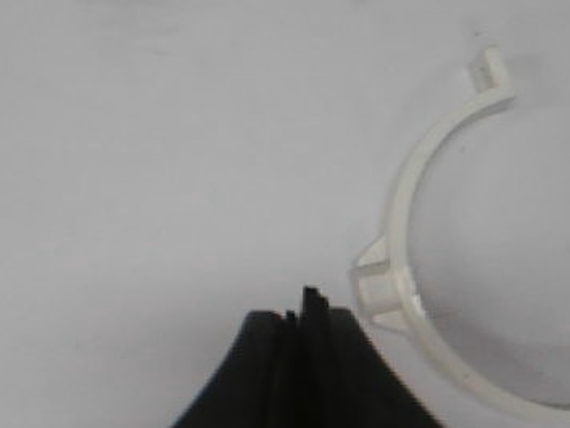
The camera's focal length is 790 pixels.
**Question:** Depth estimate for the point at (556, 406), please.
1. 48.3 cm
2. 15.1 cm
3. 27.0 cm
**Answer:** 3

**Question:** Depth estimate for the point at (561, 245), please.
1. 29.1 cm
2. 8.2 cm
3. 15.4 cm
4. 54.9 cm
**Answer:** 1

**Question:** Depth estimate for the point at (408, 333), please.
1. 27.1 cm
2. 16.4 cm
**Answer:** 1

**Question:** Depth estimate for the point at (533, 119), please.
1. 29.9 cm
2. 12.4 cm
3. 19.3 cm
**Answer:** 1

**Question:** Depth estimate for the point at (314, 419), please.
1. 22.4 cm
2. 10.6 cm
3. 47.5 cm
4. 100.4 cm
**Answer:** 2

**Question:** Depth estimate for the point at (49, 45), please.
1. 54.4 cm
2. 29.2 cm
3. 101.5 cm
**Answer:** 2

